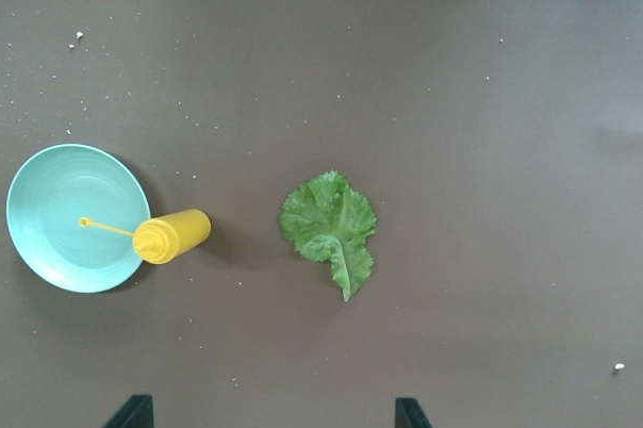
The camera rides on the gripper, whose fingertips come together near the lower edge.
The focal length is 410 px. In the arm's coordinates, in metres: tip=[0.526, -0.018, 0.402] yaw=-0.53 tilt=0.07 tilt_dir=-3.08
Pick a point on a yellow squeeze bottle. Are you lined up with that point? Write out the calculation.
Yellow squeeze bottle: pixel (161, 239)
Spot straight below the gripper: (311, 258)
Offset right in the picture ≈ -0.146 m
Offset up in the picture ≈ 0.040 m
Picture right, in the arm's axes = (cos(yaw), sin(yaw)) = (cos(-0.53), sin(-0.53)) = (0.863, -0.506)
Picture up, in the arm's axes = (-sin(yaw), cos(yaw)) = (0.506, 0.863)
Move = offset right × picture right + offset up × picture up = -0.146 × (0.863, -0.506) + 0.040 × (0.506, 0.863) = (-0.106, 0.108) m
New position = tip + move = (0.526, -0.018) + (-0.106, 0.108) = (0.420, 0.090) m
Length of the move = √((-0.106)² + 0.108²) = 0.151 m
Lined up (within 0.02 m)? 0.151 ≥ 0.02, so no
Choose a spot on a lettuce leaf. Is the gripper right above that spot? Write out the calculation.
Lettuce leaf: pixel (327, 218)
Spot straight below the gripper: (311, 258)
Offset right in the picture ≈ 0.021 m
Offset up in the picture ≈ 0.049 m
Picture right, in the arm's axes = (cos(yaw), sin(yaw)) = (cos(-0.53), sin(-0.53)) = (0.863, -0.506)
Picture up, in the arm's axes = (-sin(yaw), cos(yaw)) = (0.506, 0.863)
Move = offset right × picture right + offset up × picture up = 0.021 × (0.863, -0.506) + 0.049 × (0.506, 0.863) = (0.043, 0.032) m
New position = tip + move = (0.526, -0.018) + (0.043, 0.032) = (0.569, 0.014) m
Length of the move = √(0.043² + 0.032²) = 0.054 m
Lined up (within 0.02 m)? 0.054 ≥ 0.02, so no
